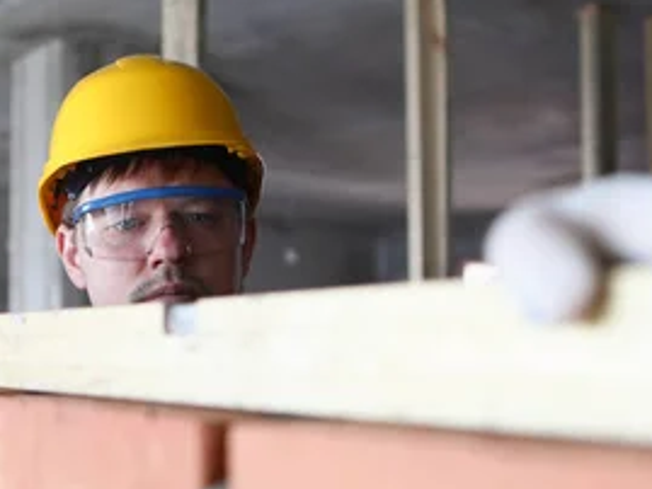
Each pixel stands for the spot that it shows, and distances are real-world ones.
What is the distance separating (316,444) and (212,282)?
137cm

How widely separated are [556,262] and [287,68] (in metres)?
5.10

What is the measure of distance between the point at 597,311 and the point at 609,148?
4089mm

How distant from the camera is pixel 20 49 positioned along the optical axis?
481cm

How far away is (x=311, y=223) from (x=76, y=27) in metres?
7.60

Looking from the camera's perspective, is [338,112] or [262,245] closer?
[338,112]

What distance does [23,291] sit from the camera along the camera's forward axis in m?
4.66

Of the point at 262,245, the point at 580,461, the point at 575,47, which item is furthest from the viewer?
the point at 262,245

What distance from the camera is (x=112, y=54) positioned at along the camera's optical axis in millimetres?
4845

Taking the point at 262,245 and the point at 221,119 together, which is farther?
the point at 262,245

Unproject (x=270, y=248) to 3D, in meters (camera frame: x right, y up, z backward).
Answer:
(-0.69, -0.05, -11.55)

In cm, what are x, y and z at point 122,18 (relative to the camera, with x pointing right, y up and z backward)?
(-95, 105, -445)

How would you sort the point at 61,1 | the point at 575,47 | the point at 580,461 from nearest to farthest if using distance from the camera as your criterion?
1. the point at 580,461
2. the point at 61,1
3. the point at 575,47

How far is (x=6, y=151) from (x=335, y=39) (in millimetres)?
3169

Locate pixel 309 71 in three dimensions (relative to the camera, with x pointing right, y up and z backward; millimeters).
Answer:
(-110, 980, -5562)

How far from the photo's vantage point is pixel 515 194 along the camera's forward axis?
10335 millimetres

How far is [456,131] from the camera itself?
24.2 feet

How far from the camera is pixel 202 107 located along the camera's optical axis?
77.8 inches

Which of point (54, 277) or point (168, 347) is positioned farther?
point (54, 277)

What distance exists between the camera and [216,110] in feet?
6.63

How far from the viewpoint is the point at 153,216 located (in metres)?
1.85

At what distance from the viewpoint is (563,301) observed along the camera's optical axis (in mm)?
499

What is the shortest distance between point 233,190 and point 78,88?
15.1 inches
